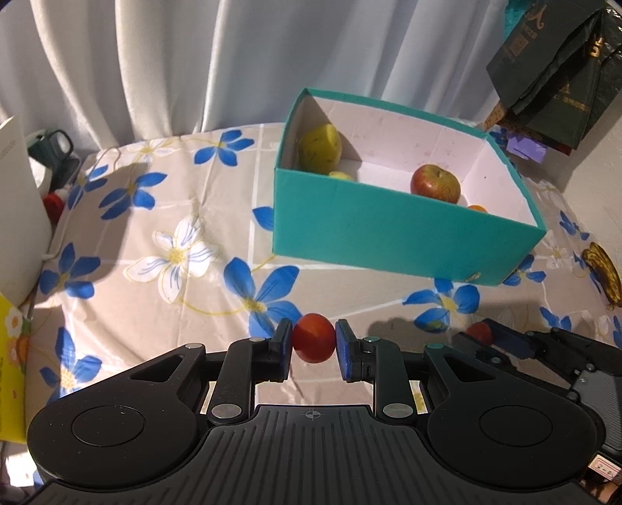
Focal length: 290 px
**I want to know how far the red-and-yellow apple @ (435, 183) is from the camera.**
Approximately 33.5 cm

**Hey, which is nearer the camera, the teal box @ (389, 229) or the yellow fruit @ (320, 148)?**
The teal box

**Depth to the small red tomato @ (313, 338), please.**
Approximately 12.8 cm

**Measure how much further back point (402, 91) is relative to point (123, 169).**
Approximately 13.9 cm

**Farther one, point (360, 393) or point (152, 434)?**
Point (360, 393)

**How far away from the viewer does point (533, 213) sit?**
Approximately 26.0 cm

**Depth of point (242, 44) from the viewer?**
Approximately 33.9 cm

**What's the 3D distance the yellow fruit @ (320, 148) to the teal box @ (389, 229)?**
Approximately 16.3 cm

